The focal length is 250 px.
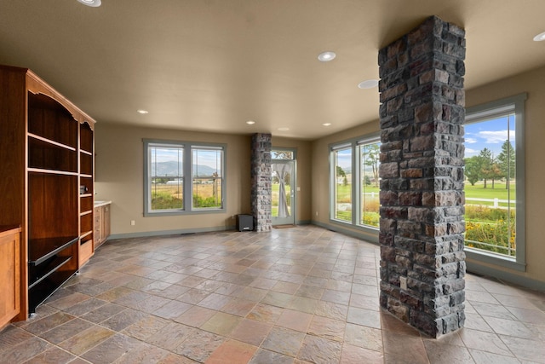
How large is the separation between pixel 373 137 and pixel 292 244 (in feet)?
9.47

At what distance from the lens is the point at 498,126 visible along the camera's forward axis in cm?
349

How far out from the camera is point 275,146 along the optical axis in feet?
24.4

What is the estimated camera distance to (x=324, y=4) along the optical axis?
1932mm

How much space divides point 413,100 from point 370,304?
6.81 feet

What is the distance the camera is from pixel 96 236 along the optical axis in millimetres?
4867

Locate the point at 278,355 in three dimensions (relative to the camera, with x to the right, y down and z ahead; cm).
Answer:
(4, 130, 190)

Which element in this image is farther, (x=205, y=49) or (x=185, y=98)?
(x=185, y=98)

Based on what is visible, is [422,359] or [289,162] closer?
[422,359]

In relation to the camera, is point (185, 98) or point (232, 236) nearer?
point (185, 98)

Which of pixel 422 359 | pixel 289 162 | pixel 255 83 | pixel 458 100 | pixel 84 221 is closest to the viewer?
pixel 422 359

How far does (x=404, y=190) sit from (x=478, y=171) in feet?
8.01

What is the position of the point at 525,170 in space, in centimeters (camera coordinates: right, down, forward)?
(311, -15, 310)

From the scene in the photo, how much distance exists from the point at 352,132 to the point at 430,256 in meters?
4.50

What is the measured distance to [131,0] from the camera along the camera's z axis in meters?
1.87

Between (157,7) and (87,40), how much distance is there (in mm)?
977

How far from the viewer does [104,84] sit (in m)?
3.48

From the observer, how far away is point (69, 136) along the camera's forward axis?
3533 millimetres

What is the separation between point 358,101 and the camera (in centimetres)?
426

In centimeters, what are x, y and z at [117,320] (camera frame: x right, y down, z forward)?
(-148, 132, 241)

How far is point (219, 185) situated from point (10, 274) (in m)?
4.83

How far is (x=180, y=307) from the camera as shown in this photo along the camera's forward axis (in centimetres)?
264

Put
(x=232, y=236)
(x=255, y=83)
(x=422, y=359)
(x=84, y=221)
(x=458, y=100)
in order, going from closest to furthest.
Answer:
(x=422, y=359) → (x=458, y=100) → (x=255, y=83) → (x=84, y=221) → (x=232, y=236)
